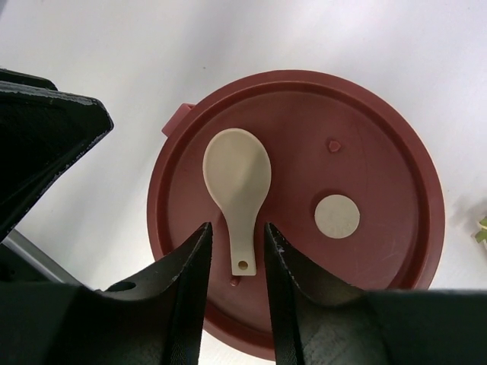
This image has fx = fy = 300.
The red lid lies to the gripper's right.
Along the gripper's pointing direction, the red lid lies ahead of the fingertips by 0.032 m.
